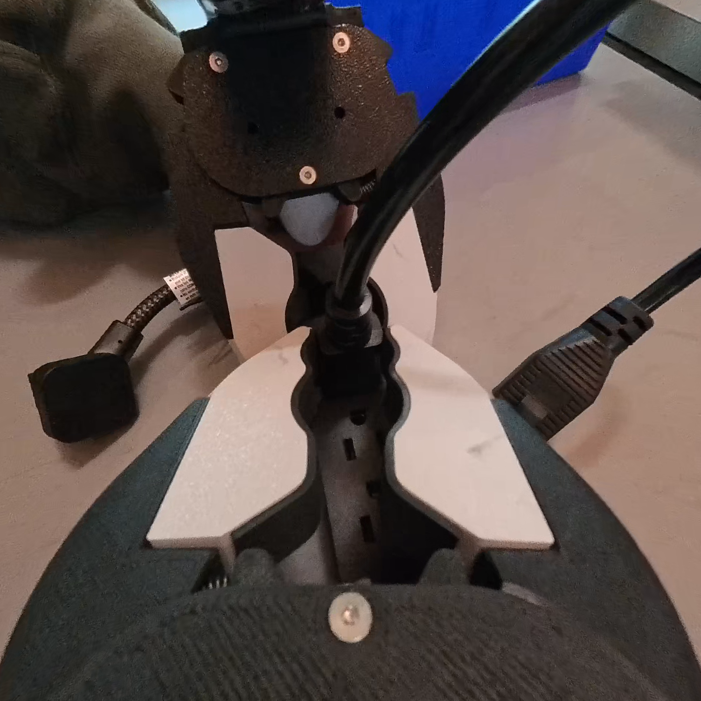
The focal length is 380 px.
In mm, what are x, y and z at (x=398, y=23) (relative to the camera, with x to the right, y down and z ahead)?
(29, -197, 230)

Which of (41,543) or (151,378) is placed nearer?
(41,543)

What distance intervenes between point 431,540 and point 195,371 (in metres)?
0.156

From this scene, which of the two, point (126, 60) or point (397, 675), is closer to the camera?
point (397, 675)

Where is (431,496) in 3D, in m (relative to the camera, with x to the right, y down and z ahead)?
(0.015, 0.028, 0.070)

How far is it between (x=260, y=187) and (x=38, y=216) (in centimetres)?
20.3

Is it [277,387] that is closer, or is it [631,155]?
[277,387]

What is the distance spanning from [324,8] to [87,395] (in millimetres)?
168

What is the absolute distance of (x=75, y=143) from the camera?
0.202 meters

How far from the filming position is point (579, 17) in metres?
0.051

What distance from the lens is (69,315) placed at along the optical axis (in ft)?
0.693

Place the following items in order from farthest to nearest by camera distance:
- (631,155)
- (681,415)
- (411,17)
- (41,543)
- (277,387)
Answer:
(631,155)
(411,17)
(681,415)
(41,543)
(277,387)

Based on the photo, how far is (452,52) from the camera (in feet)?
0.865

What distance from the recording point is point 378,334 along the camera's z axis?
128mm

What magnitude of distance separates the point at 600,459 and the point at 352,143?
16.6cm

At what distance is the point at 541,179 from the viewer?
26.3cm

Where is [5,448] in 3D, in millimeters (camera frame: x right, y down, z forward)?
(-159, 46, 173)

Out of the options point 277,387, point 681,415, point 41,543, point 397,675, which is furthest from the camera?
point 681,415

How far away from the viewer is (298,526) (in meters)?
0.072

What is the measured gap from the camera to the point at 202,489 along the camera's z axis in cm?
7.1

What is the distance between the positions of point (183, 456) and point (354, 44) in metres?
0.139

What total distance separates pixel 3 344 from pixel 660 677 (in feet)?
0.911

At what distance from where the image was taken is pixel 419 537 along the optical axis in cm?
7.1
